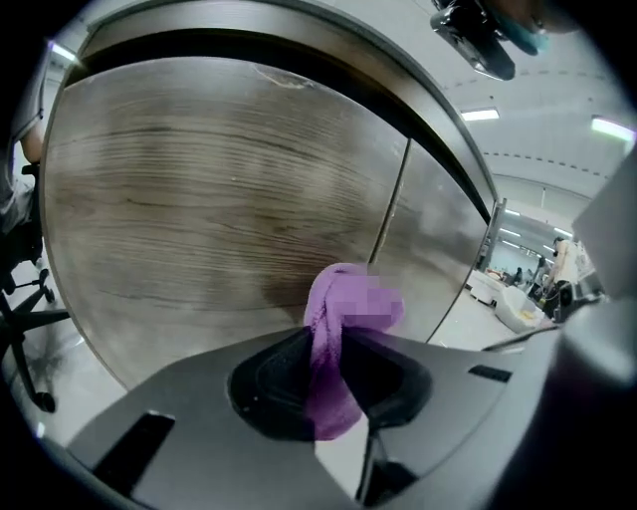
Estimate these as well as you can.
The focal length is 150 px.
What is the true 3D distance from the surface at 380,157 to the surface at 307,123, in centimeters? 6.6 centimeters
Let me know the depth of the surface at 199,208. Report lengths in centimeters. 8.0 centimeters
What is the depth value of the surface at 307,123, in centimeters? 8.2 centimeters
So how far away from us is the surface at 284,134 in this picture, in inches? 3.2 inches
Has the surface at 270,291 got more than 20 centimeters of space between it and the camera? no
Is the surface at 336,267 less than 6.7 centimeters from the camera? no
